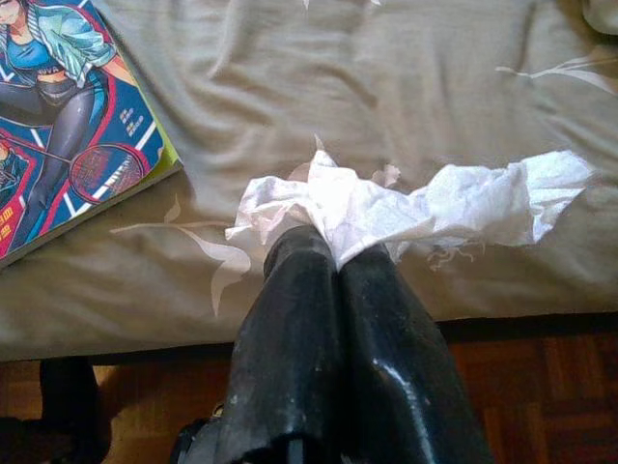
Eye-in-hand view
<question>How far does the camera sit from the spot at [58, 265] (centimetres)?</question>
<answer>around 24.5 centimetres</answer>
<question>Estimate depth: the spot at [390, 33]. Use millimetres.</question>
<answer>around 288 millimetres</answer>
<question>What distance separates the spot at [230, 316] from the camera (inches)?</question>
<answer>around 10.5 inches</answer>
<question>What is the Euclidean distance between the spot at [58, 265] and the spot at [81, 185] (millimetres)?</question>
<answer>around 55 millimetres</answer>
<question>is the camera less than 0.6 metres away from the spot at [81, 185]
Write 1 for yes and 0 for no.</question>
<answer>1</answer>
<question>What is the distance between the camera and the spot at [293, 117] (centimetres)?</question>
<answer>around 26.7 centimetres</answer>
